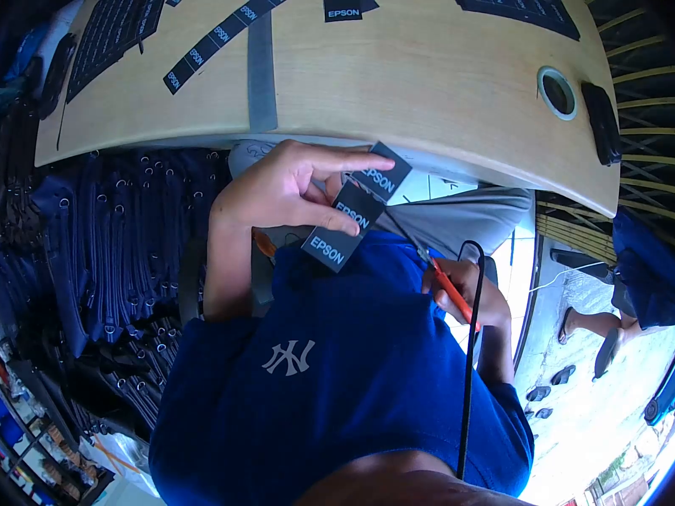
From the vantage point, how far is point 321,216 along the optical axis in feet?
0.701

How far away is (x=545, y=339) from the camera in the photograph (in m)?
1.050

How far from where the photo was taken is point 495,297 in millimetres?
261

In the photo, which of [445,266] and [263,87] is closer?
[263,87]

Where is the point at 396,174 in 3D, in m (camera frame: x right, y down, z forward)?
(0.051, -0.068, 0.213)

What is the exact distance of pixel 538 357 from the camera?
108.9 cm

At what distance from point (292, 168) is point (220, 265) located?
0.131 meters

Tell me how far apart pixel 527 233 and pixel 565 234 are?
233 mm

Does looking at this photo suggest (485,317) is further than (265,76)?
Yes

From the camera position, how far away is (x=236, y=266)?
267 mm

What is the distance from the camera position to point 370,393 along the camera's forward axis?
0.178 meters

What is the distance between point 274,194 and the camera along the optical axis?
198 mm

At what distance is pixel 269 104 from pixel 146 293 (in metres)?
0.567

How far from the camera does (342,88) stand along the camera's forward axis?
0.682ft

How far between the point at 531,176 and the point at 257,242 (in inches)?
20.31

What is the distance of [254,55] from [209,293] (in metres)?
0.274

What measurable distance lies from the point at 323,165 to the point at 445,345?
0.211 m

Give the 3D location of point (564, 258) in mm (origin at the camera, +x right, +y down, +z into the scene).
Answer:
(1159, 27, 940)

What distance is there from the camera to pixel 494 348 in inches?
11.43

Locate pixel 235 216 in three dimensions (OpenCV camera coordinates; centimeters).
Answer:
(-8.5, -3.1, 20.4)
